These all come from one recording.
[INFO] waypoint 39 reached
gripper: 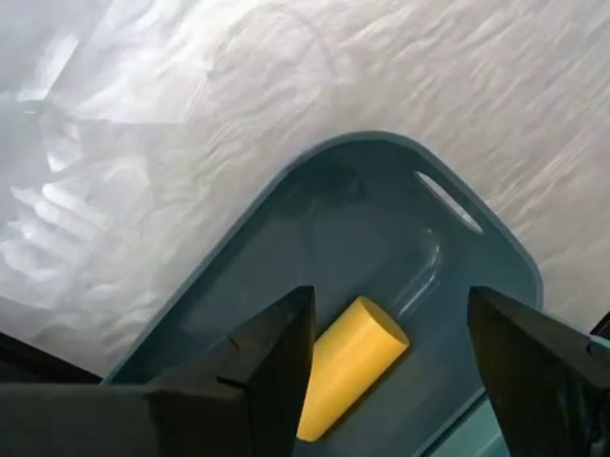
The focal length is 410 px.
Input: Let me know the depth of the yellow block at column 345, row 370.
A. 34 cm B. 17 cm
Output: B
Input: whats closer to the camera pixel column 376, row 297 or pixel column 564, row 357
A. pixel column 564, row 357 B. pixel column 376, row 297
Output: A
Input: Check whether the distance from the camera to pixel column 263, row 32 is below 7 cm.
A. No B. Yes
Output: A
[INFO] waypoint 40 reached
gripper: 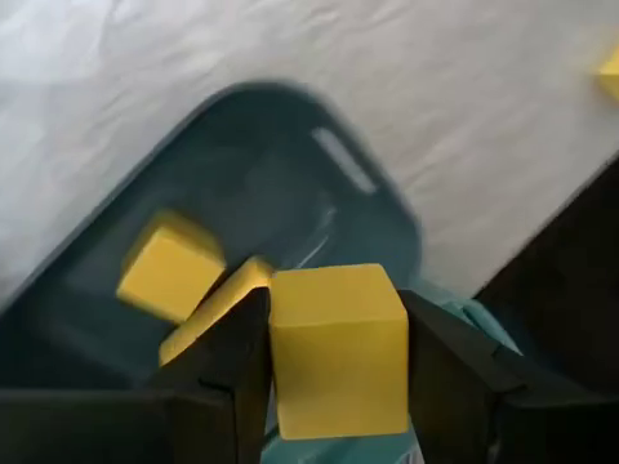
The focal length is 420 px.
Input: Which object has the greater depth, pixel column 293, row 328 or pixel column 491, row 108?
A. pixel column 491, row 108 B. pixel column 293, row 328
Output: A
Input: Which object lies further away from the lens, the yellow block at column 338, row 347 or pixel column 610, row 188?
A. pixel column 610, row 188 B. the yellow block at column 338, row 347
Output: A
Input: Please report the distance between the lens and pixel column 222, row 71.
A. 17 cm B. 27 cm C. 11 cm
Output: A
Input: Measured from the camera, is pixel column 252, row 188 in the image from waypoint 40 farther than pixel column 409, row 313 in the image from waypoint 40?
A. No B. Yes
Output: B
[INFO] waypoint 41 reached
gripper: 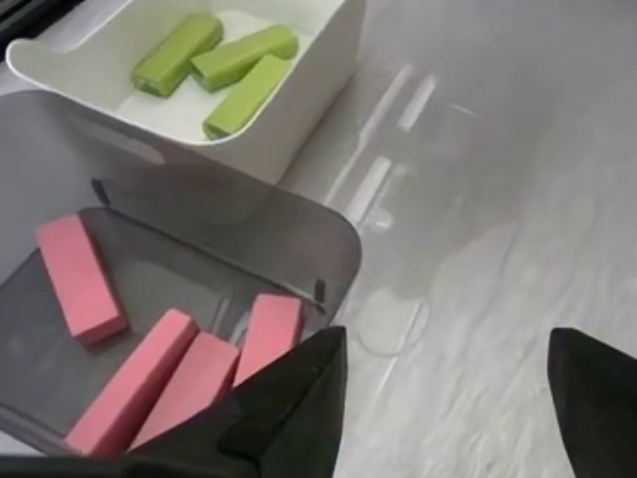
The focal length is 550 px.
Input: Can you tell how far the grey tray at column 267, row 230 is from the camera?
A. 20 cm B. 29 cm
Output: B
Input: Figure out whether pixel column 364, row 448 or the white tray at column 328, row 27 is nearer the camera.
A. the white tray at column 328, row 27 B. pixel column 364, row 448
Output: B
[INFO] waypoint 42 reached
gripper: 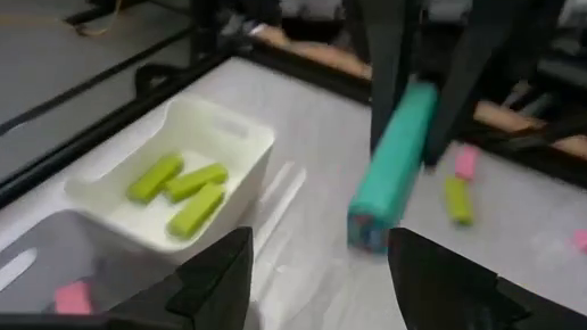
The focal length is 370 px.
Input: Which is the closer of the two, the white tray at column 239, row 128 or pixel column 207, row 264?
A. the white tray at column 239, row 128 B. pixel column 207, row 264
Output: B
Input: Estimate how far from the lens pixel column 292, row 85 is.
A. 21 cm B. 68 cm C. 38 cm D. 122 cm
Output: B
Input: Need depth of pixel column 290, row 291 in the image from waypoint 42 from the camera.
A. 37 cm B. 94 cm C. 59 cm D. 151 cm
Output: A
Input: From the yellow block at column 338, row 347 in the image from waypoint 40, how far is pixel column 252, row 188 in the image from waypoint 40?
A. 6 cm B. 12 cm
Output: B
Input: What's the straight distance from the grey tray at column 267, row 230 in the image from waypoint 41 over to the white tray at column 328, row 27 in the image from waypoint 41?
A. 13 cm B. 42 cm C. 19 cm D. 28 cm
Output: A
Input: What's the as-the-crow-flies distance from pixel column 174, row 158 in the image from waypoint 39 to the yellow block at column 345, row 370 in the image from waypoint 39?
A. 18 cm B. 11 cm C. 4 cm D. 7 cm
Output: B
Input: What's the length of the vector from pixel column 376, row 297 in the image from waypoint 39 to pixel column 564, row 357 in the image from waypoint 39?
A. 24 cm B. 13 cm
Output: B
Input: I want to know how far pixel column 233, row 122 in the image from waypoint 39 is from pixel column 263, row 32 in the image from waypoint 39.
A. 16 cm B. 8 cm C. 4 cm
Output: C
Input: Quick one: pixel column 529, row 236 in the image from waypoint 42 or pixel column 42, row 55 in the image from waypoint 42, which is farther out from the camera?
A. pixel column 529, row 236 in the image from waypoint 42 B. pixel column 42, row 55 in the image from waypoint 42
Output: B
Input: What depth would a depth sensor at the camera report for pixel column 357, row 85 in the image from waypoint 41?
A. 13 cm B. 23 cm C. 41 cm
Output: C
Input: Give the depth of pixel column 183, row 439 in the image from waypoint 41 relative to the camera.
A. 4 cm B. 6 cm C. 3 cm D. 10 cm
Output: B
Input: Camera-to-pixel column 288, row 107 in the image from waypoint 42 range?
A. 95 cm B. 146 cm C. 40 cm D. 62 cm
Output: D
